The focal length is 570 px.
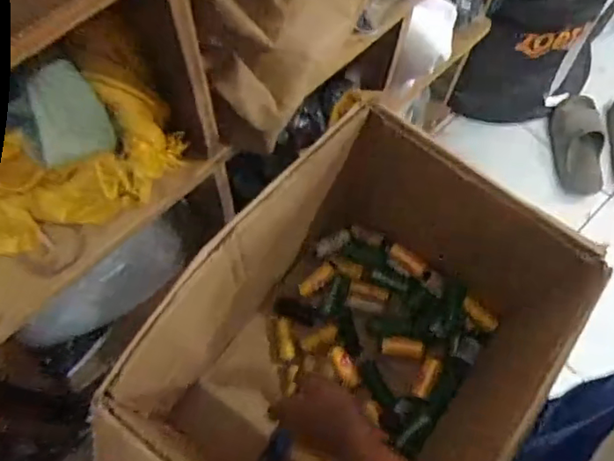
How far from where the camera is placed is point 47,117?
485 mm

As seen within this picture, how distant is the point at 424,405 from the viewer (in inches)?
27.64

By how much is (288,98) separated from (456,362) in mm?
382

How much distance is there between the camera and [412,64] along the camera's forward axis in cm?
86.0

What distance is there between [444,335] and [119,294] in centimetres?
45.2

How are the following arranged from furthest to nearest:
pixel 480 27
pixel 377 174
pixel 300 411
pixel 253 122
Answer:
pixel 480 27, pixel 377 174, pixel 300 411, pixel 253 122

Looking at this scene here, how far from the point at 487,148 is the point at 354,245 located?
80.8 centimetres

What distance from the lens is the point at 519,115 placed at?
57.44 inches

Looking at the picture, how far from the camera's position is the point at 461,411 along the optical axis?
69.7cm

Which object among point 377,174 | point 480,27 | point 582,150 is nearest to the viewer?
point 377,174

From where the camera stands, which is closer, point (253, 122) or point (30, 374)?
point (253, 122)

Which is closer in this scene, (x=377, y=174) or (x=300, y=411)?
(x=300, y=411)

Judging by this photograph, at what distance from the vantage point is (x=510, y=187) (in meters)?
1.42

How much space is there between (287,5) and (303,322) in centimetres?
37.9

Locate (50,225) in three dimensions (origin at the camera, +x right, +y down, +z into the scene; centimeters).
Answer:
(-27.1, -0.5, 60.7)

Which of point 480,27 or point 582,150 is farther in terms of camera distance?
point 582,150

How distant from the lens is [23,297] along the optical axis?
592 mm

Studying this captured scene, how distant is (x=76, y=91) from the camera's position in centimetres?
49.6

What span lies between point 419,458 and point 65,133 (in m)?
0.52

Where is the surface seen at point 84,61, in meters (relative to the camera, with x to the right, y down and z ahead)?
(-0.197, -0.150, 0.508)

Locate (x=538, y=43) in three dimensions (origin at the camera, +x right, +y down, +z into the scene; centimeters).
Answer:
(50.7, -40.9, 125.7)

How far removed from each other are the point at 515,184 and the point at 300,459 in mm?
984

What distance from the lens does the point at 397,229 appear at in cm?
76.1
